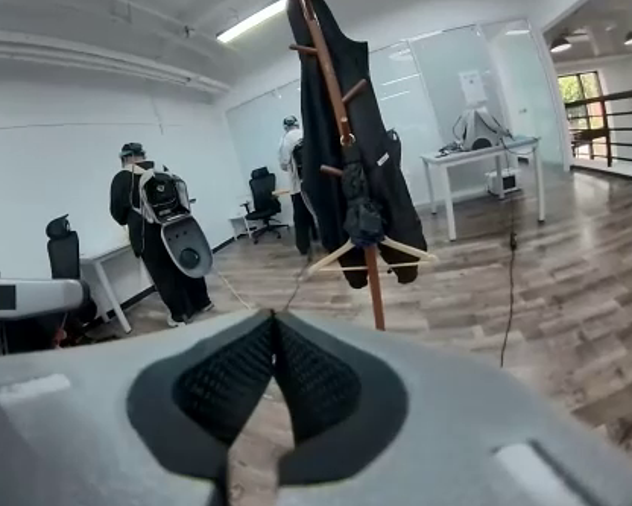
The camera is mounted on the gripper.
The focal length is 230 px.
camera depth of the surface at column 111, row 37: 128.3 cm
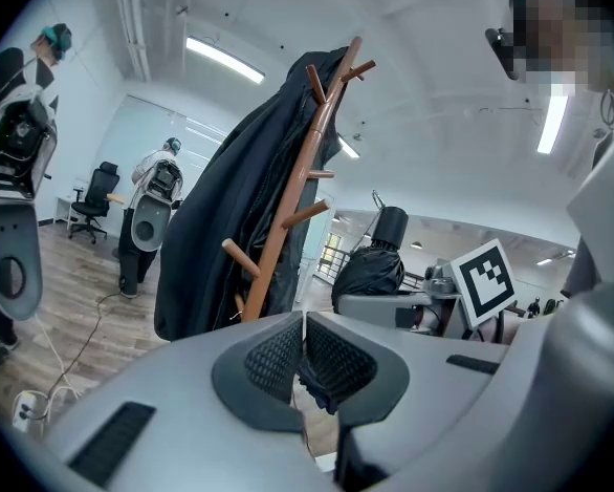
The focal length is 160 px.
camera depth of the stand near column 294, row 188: 28.7 cm
